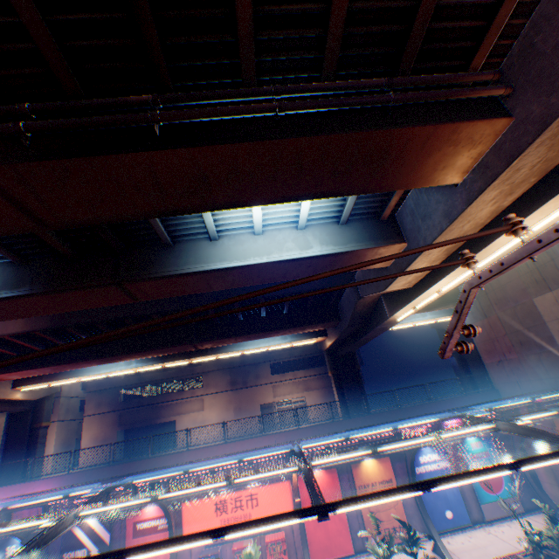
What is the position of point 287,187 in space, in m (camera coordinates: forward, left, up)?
(7.25, -0.22, 2.39)

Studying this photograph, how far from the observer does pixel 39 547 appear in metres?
7.03

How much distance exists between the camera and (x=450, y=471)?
18203 mm

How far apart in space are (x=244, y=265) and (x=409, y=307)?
9701mm

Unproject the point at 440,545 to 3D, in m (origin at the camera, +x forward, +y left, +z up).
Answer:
(14.80, -8.54, -14.09)

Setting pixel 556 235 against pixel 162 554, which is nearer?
pixel 556 235

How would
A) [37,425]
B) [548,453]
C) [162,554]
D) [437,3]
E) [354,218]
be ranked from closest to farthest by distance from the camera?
[437,3], [548,453], [354,218], [162,554], [37,425]

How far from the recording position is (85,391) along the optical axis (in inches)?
1682

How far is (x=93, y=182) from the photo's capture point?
20.0 ft

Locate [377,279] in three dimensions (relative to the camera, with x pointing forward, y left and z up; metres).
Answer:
(2.51, -0.88, 0.00)

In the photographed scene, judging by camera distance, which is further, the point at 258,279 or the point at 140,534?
the point at 140,534

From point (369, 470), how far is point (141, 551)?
53.9ft

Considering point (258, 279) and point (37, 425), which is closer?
point (258, 279)

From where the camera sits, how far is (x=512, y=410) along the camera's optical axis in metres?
19.1

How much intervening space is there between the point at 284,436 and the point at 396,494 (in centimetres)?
1390

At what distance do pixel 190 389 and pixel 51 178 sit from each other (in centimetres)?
3816

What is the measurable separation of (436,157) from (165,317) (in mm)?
7964

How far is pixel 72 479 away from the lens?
57.3ft

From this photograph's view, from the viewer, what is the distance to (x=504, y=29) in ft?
20.6

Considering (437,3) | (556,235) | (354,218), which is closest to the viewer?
(556,235)

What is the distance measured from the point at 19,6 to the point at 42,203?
11.5ft

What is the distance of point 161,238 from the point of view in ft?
34.0

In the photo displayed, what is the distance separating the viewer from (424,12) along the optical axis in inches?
214
